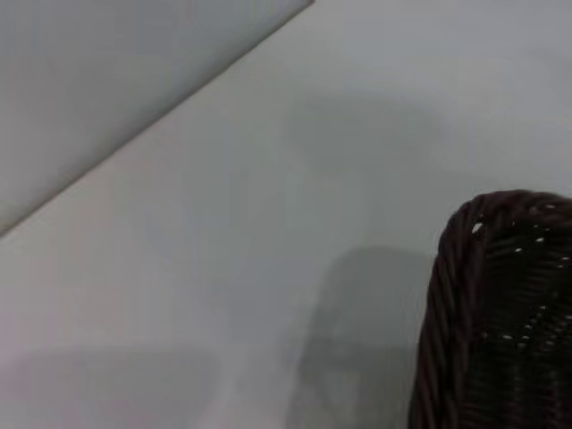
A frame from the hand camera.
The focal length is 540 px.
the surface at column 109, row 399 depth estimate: 29.4 cm
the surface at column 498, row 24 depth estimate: 42.6 cm
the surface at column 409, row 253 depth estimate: 33.0 cm
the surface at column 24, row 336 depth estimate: 30.3 cm
